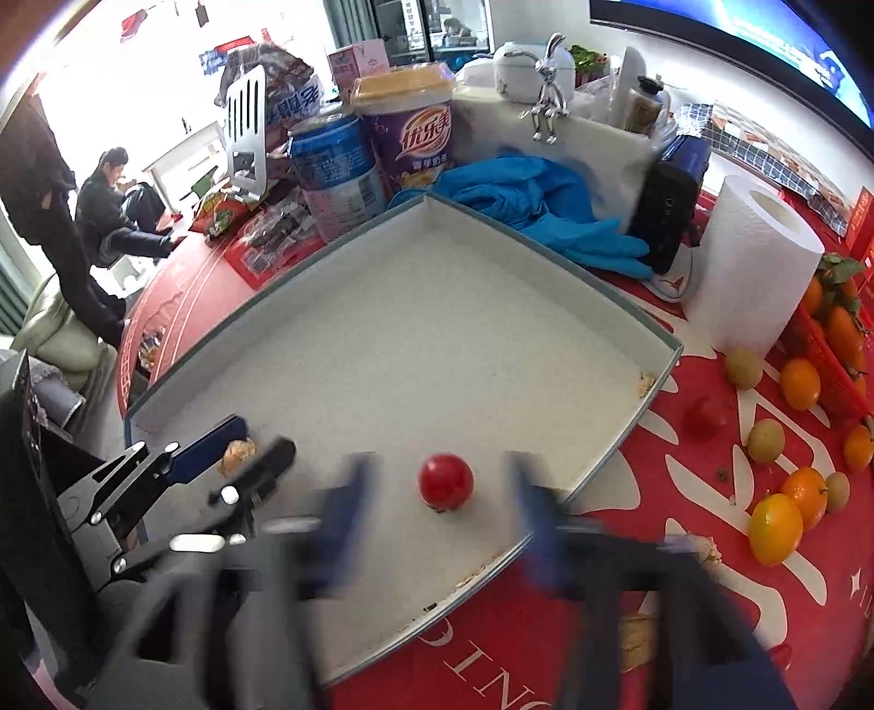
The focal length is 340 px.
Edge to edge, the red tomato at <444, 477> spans 23 millimetres.
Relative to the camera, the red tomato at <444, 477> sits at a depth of 133 millimetres.
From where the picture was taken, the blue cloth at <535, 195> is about 216 millimetres away.
